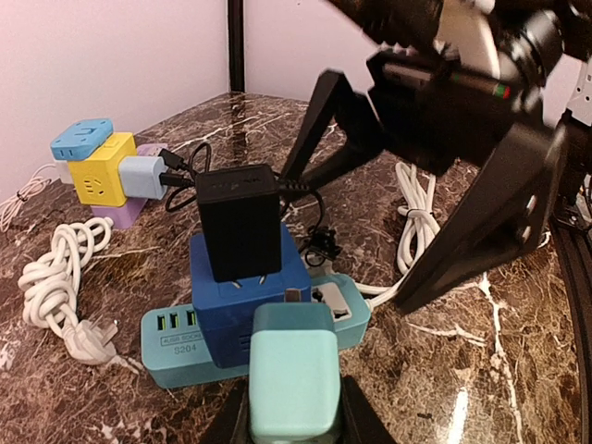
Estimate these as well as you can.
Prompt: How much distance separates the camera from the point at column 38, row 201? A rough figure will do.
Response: 14 inches or so.

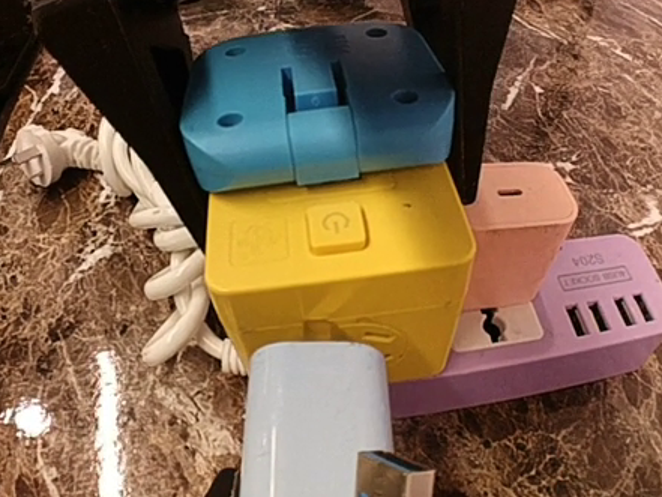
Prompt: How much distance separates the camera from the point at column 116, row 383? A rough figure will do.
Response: 7 inches or so.

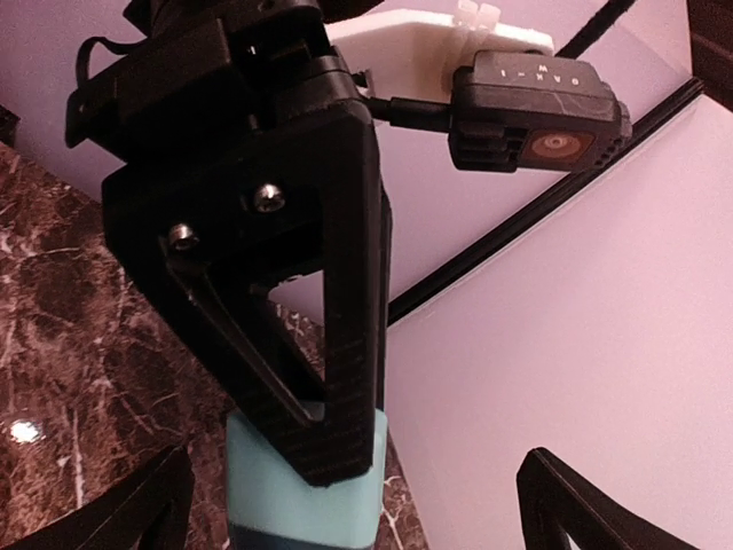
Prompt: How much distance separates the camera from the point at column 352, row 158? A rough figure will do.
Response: 3 inches or so.

